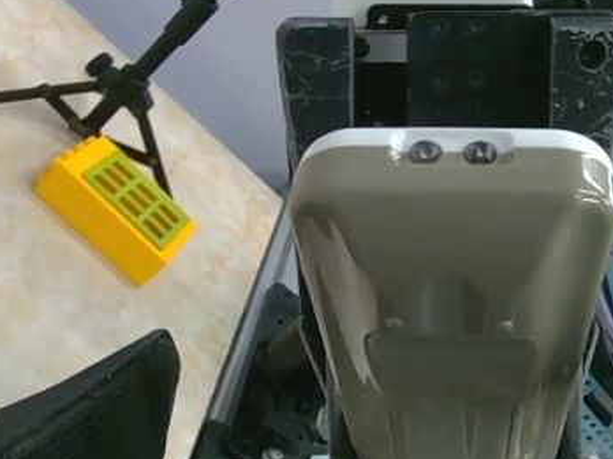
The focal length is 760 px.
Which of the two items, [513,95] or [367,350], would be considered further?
[513,95]

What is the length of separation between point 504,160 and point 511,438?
7.2cm

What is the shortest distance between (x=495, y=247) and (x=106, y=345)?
42.2 cm

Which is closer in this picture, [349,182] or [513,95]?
[349,182]

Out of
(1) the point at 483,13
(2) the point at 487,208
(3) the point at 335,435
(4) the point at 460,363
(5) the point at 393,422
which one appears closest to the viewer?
(2) the point at 487,208

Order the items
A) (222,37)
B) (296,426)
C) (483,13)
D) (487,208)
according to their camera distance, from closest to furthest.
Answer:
(487,208) → (483,13) → (296,426) → (222,37)

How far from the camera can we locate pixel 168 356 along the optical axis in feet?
0.477

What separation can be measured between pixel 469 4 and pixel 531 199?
0.131 m

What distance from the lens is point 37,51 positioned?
653 millimetres

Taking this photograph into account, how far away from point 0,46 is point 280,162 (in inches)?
12.02

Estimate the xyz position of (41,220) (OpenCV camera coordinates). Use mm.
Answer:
(-172, -5, 530)

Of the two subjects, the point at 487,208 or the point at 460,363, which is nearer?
the point at 487,208

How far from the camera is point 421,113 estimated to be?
22.2 centimetres

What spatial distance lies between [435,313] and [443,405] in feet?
0.099

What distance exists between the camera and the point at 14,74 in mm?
609

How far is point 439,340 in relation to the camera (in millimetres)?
127

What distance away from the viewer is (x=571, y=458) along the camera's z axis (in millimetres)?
175

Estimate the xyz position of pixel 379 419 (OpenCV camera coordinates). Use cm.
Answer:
(1.5, 3.9, 15.5)

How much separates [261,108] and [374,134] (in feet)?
2.303

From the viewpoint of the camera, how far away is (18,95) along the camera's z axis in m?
0.549

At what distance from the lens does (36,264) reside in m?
0.501

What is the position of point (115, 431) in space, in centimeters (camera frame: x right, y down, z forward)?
(-2.8, 3.0, 11.8)

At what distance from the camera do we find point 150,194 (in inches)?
22.64
